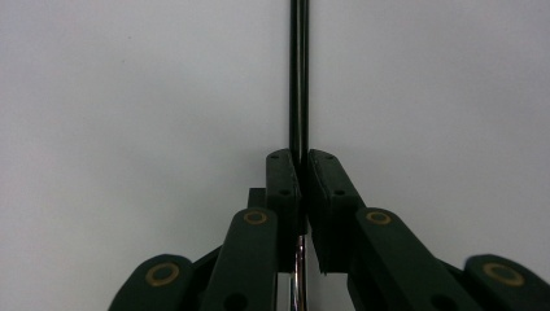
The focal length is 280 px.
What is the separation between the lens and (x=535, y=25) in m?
0.108

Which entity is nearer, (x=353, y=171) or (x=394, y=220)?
(x=394, y=220)

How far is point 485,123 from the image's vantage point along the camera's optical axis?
10.9 cm

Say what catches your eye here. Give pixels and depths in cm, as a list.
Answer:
- black brush (298,71): 10.5 cm

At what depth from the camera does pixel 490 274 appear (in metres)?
0.054

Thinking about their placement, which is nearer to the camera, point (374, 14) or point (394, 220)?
point (394, 220)

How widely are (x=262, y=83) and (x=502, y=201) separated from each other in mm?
104

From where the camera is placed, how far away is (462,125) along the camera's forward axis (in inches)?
4.30

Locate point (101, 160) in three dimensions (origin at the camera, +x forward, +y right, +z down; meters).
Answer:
(0.113, -0.070, 0.002)

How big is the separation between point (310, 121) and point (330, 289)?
6.1 centimetres

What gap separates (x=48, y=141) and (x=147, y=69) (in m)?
0.050

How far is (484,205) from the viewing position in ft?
0.358

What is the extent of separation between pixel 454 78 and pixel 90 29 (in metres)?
0.146

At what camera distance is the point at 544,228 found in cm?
10.8

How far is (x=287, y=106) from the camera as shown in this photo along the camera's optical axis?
11.1 centimetres

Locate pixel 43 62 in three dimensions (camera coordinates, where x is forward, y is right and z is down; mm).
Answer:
(113, -94, -37)

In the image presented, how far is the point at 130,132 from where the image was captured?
11.3cm

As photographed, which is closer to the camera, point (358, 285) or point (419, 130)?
point (358, 285)
